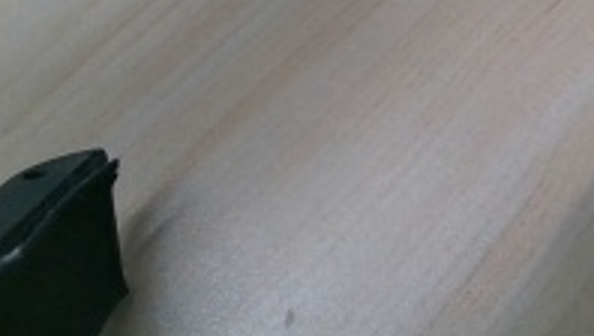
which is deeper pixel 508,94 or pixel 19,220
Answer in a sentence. Between pixel 508,94 and pixel 19,220, the greater distance from the camera belongs to pixel 508,94.
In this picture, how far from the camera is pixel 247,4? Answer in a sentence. As far as I can tell, pixel 247,4 is 0.125 meters from the camera.
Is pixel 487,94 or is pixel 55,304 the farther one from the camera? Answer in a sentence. For pixel 487,94 versus pixel 55,304, the deeper object is pixel 487,94.
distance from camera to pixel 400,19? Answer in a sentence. The range from the camera to pixel 400,19 is 0.122 meters.
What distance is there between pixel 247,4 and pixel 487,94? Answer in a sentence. Between pixel 247,4 and pixel 487,94, the distance is 0.048 meters.
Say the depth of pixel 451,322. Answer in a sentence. The distance between the lens and pixel 451,322 is 0.098 meters.
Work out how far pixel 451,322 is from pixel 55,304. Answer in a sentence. The 3D distance between pixel 451,322 and pixel 55,304 comes to 0.056 meters.
